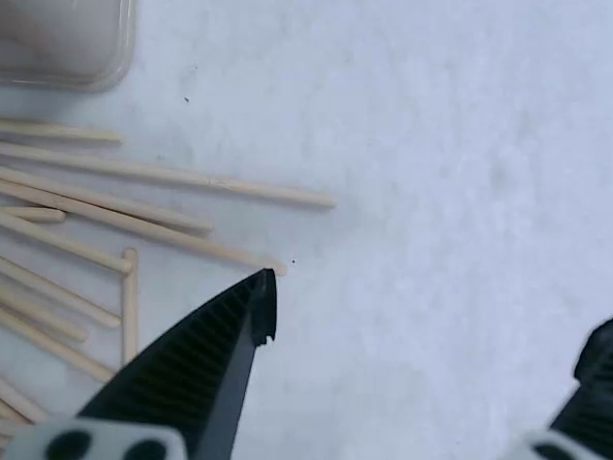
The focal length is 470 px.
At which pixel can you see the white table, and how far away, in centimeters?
[463,134], 19.3 centimeters

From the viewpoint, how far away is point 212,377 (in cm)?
9.0

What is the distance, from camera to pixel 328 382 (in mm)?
195

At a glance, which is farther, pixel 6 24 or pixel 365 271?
pixel 365 271

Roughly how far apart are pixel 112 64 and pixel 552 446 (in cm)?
18.8

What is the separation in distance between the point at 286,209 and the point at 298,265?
24mm

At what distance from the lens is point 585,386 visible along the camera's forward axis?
90 mm

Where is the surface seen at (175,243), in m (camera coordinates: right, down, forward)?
(-0.054, 0.006, 0.193)

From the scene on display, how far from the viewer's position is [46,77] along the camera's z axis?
0.19m

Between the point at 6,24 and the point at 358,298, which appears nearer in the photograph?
the point at 6,24

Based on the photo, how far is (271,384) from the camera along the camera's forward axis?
0.639 ft

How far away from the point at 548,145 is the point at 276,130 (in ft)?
0.36

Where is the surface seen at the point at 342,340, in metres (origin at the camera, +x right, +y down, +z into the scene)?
(0.015, 0.045, 0.194)

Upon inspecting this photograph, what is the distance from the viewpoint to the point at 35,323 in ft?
0.64

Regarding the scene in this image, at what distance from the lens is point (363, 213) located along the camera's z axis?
19.4 cm

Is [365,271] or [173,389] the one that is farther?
[365,271]

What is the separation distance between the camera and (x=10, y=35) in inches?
5.61
